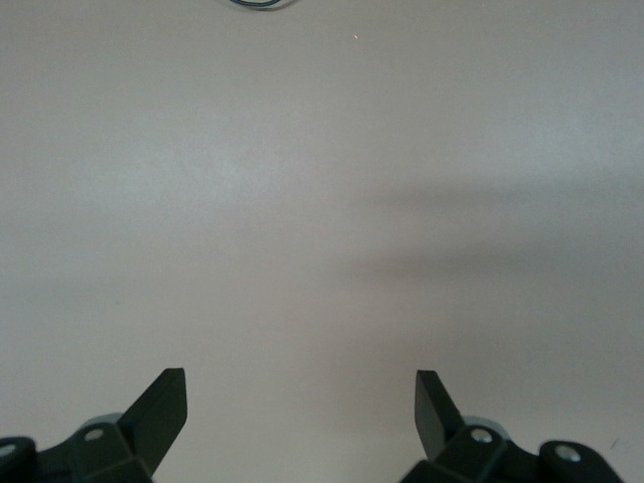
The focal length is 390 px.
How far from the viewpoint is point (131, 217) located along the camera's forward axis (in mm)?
556

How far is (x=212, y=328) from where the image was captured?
57.8 cm

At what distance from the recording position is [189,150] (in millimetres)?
538

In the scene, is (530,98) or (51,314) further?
(51,314)

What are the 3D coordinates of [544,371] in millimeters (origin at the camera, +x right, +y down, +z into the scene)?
(320, 182, 563)

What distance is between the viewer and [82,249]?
0.56 metres

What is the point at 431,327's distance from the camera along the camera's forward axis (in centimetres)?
56.3

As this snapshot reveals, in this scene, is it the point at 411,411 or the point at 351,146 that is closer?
the point at 351,146

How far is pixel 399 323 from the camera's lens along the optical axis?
56.4 centimetres

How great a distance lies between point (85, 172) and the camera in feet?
1.80

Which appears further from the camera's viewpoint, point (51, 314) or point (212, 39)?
point (51, 314)

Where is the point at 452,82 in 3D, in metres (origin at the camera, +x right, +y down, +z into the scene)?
(0.167, -0.216, 0.509)

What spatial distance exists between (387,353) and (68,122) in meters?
0.56

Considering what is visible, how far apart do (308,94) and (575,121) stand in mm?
351

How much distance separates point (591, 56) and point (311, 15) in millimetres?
362

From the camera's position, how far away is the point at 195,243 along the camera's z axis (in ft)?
1.83

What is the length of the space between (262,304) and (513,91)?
0.45 metres

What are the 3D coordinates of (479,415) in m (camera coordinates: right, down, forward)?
(0.253, 0.275, 0.635)

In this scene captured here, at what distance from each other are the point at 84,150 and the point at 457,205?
52.5 cm

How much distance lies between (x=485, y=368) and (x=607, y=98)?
1.305ft

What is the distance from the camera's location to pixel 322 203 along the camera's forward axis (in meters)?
0.54
